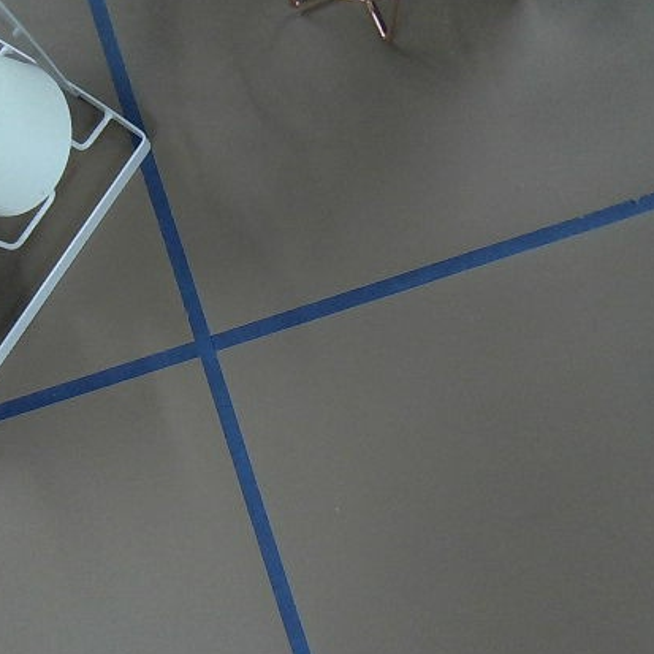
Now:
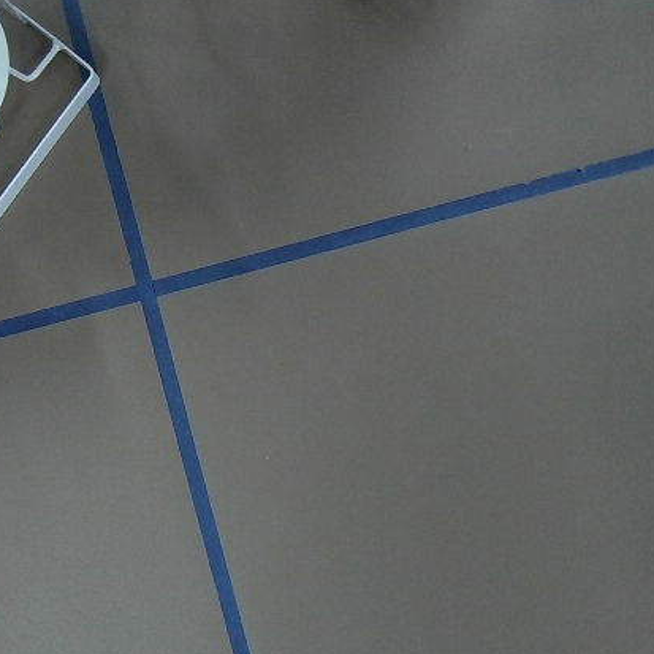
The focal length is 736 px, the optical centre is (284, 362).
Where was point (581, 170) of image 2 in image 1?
[635, 201]
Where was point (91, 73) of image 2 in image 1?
[142, 139]
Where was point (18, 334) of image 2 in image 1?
[78, 397]
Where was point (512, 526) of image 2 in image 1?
[596, 569]
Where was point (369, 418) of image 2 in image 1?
[439, 463]
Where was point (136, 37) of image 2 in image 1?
[185, 101]
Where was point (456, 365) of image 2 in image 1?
[524, 403]
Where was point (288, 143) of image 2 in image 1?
[339, 193]
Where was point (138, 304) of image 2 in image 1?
[198, 360]
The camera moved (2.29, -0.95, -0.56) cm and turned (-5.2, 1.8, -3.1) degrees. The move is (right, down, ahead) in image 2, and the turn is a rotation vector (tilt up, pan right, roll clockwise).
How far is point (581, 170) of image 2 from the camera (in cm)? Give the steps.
In image 1: (635, 201)
Lens distortion: small
With the camera's turn undone = (635, 201) rotated by (5.2, -1.8, 3.1) degrees = (625, 151)
Disparity in x = 625 - 581 = 44 px
Pixels from centre = 625 - 284 = 341 px
Depth = (focal length * move right - pixels from centre * move ahead) / disparity = (736 * 2.29 - 341 * (-0.56)) / 44 = (1685.44 - (-190.96)) / 44 = 1876.4 / 44 = 42.6 cm
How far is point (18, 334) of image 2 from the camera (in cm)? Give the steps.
In image 1: (78, 397)
Lens distortion: small
With the camera's turn undone = (78, 397) rotated by (5.2, -1.8, 3.1) degrees = (53, 318)
Disparity in x = 53 - 18 = 35 px
Pixels from centre = 53 - 284 = -231 px
Depth = (focal length * move right - pixels from centre * move ahead) / disparity = (736 * 2.29 - (-231) * (-0.56)) / 35 = (1685.44 - 129.36) / 35 = 1556.08 / 35 = 44.5 cm
